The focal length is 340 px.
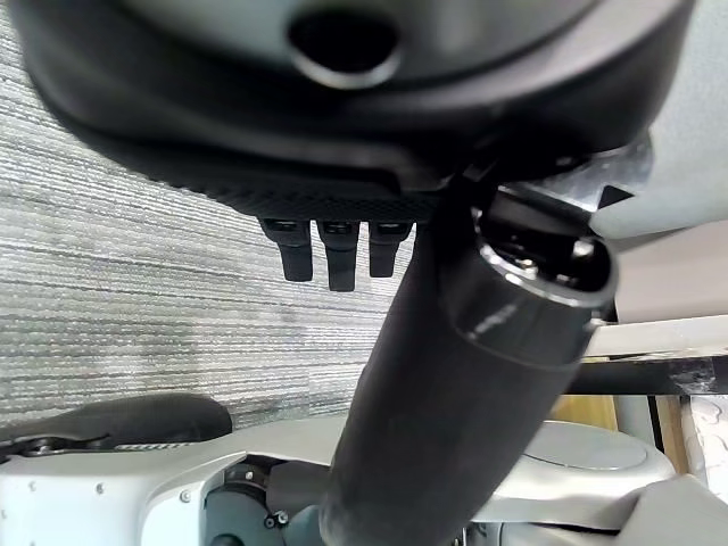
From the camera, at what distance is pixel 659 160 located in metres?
0.47

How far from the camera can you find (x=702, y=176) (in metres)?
0.47

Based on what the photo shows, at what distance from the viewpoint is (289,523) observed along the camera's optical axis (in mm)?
140

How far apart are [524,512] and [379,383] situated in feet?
0.38

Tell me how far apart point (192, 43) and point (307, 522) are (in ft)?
0.51

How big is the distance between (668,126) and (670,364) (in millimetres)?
367

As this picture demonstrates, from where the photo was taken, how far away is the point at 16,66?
0.788 feet

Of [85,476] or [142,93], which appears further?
[85,476]

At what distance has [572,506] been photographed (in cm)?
13.9

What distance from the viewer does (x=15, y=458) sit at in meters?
0.18

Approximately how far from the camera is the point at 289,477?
146 millimetres

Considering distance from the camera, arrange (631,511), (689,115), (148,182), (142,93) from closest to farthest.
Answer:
(142,93) → (631,511) → (148,182) → (689,115)

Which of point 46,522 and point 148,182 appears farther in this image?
point 148,182

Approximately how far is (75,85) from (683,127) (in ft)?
1.92

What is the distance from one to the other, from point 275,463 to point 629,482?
14.8cm

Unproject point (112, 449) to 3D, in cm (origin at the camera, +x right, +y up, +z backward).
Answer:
(-15.1, -9.2, -19.4)

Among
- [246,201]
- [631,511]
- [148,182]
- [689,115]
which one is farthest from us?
[689,115]

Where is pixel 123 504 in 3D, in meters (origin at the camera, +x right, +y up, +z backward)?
(-0.116, -0.098, -0.155)

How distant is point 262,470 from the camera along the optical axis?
15.0 cm

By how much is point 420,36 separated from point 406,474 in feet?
0.24

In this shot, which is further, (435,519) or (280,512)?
(280,512)

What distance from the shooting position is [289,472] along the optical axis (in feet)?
0.48

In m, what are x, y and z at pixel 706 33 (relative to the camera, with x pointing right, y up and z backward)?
(0.342, 0.266, -0.349)
